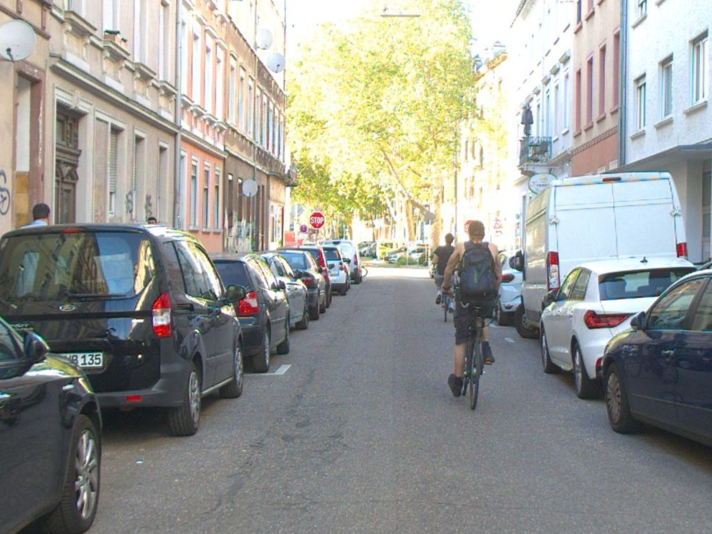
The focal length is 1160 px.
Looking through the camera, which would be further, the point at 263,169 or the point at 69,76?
the point at 263,169

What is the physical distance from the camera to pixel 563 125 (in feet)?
136

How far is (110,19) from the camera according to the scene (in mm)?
24121

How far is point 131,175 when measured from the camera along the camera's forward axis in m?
25.7

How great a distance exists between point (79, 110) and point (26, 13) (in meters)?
3.38

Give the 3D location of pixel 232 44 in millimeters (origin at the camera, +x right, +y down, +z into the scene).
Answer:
(-4349, -7503, 41216)

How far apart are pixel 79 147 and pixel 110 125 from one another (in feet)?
5.64

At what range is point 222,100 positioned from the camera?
39.1 metres

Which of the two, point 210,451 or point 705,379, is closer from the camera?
point 705,379

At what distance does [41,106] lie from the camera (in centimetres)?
1942

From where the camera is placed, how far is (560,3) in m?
43.4

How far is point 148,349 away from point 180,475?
1.40m

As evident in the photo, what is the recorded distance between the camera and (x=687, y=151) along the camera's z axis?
2230 cm

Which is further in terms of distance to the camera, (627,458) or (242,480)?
(627,458)

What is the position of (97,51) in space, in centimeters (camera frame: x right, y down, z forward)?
(-502, -401, 2283)

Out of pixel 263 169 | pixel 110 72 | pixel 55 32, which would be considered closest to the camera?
pixel 55 32

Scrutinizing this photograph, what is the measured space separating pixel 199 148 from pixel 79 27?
1336 cm

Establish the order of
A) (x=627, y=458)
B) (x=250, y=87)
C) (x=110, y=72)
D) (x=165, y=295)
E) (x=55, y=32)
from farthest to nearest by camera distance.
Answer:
(x=250, y=87)
(x=110, y=72)
(x=55, y=32)
(x=165, y=295)
(x=627, y=458)

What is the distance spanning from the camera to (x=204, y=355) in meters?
10.2

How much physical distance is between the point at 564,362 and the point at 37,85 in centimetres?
1032

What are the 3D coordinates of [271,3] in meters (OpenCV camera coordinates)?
(-3.85, -11.43, 53.00)

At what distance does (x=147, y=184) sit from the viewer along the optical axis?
90.0 ft

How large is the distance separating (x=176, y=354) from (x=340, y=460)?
1774mm
